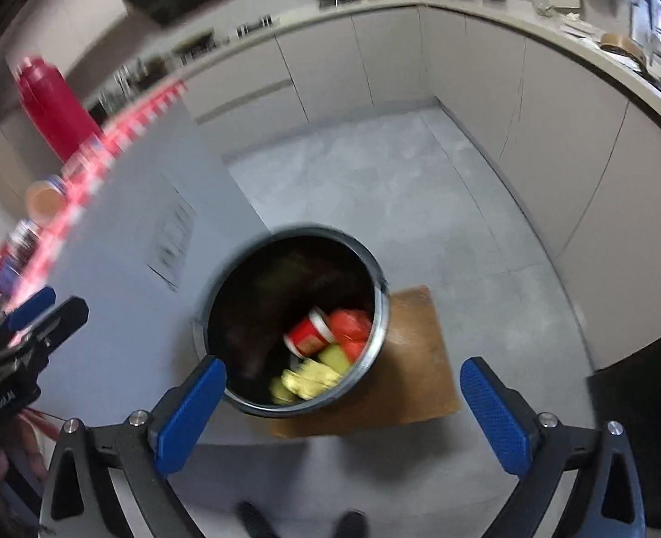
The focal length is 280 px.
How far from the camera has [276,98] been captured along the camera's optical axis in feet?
4.93

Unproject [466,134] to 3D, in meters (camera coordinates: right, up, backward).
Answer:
(0.760, 0.772, -1.318)

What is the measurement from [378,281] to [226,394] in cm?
21.6

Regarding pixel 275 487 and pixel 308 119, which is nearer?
pixel 275 487

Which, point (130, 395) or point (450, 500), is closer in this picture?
point (130, 395)

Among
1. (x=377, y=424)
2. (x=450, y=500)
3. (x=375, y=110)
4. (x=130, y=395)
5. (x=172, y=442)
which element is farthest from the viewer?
(x=375, y=110)

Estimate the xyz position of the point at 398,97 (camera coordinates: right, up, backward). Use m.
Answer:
(0.431, 1.122, -1.545)

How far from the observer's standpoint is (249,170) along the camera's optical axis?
67.84 inches

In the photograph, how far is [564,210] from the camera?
0.67 m

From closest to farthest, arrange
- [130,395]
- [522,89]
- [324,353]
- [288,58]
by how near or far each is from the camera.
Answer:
1. [130,395]
2. [324,353]
3. [522,89]
4. [288,58]

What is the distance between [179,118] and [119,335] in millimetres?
482

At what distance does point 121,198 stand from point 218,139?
1.64 meters

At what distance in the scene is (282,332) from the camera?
1.649 ft

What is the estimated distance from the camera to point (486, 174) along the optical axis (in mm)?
1187

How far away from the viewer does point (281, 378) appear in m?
0.44

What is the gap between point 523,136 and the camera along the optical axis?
782 millimetres

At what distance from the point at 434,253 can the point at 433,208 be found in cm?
23.8

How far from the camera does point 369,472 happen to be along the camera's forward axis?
28.05 inches

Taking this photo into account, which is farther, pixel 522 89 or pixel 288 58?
pixel 288 58

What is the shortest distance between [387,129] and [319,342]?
59.94 inches

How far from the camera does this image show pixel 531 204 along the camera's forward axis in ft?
2.95

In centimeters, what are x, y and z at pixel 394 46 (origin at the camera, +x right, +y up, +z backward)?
(35.9, 131.4, -122.9)

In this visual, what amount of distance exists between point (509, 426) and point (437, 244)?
1.08 meters
